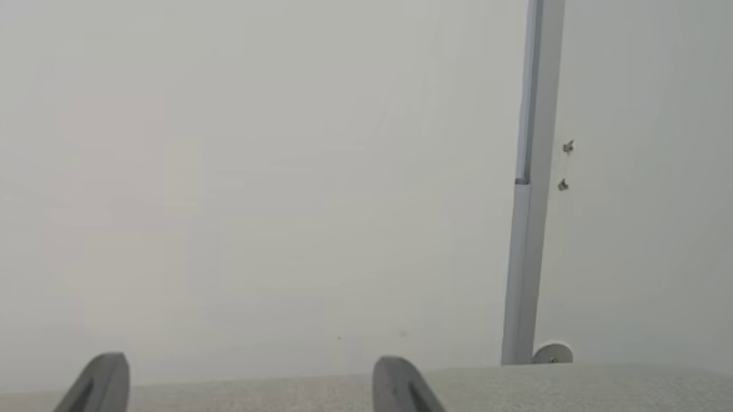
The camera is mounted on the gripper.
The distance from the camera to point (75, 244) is 21.0 inches.
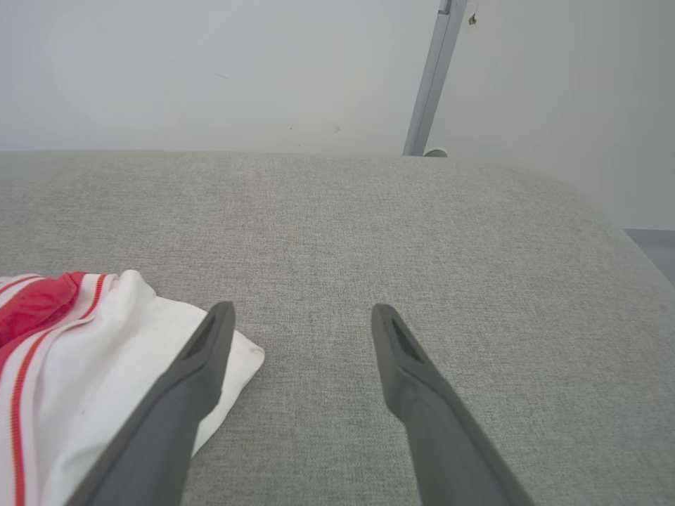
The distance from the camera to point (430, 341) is 7.3 inches.
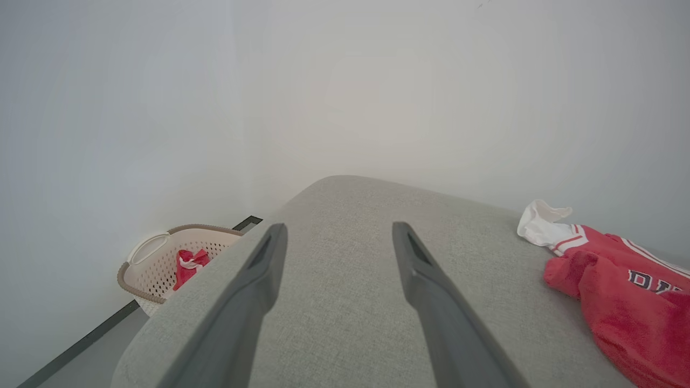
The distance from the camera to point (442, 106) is 21.7 inches.
